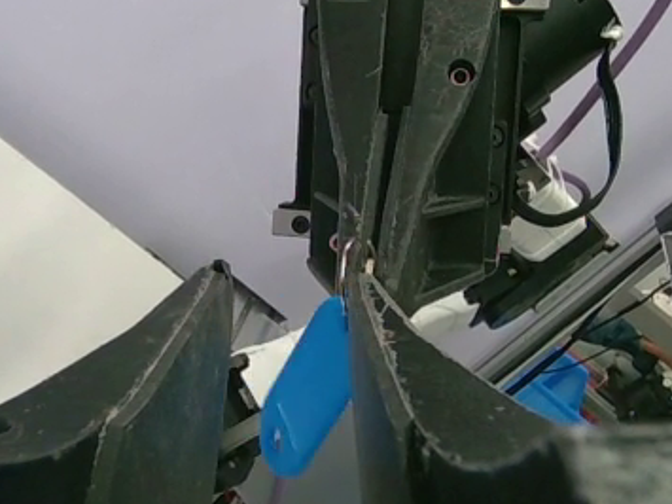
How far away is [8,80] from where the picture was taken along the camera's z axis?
0.808 m

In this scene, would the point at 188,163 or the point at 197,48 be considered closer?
the point at 197,48

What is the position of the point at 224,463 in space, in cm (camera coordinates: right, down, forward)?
(-8.4, 15.6, 56.3)

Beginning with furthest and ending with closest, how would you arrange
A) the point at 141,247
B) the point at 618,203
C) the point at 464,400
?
1. the point at 141,247
2. the point at 618,203
3. the point at 464,400

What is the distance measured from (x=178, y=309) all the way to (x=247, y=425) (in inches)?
17.69

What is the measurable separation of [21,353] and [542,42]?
517mm

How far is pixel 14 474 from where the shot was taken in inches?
1.79

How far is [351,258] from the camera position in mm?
176

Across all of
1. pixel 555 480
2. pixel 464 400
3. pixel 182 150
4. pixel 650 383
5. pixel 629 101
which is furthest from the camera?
pixel 650 383

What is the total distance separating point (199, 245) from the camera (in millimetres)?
867

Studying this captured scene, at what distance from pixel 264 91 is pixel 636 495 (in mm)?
758

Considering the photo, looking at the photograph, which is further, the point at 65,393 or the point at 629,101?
the point at 629,101

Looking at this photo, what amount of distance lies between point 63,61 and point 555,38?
635 millimetres

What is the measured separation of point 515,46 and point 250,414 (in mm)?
382

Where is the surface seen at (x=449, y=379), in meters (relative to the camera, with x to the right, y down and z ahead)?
(0.014, 0.015, 0.092)

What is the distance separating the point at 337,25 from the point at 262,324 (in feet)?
2.260

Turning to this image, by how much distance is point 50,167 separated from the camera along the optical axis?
85.2cm

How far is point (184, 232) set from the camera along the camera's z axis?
0.861 meters

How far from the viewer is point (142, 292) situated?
781mm

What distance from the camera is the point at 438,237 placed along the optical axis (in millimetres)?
230

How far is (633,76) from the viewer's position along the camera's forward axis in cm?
69.1

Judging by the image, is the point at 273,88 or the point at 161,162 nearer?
the point at 273,88

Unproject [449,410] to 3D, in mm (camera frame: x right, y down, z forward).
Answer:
(12, 17, 82)
